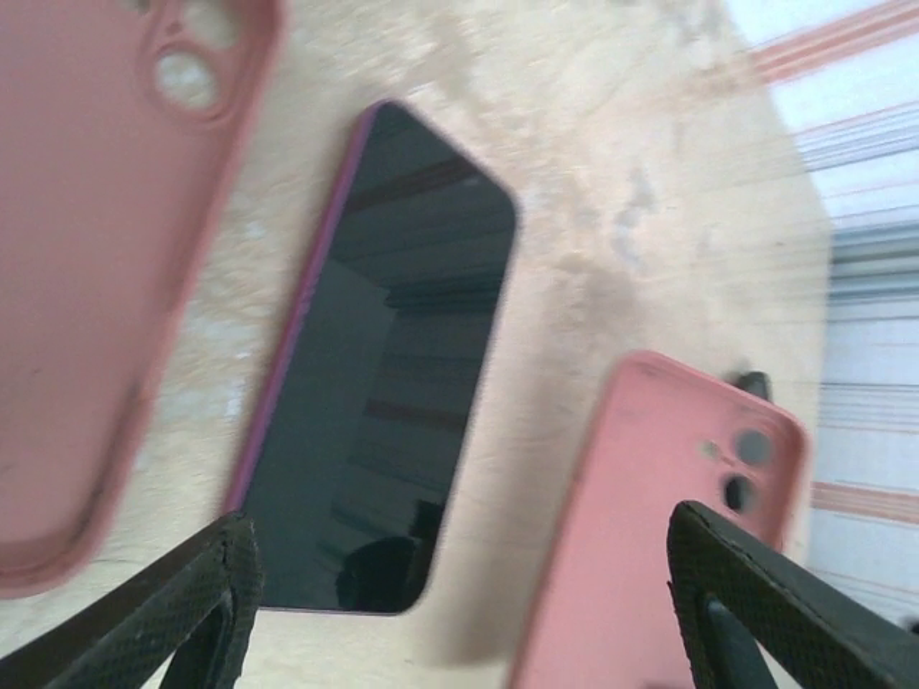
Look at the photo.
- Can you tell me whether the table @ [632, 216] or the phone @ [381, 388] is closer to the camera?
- the phone
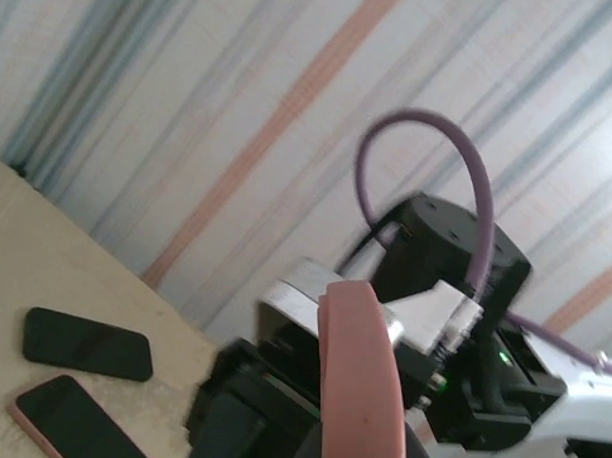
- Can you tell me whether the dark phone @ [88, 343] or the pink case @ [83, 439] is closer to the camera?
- the pink case
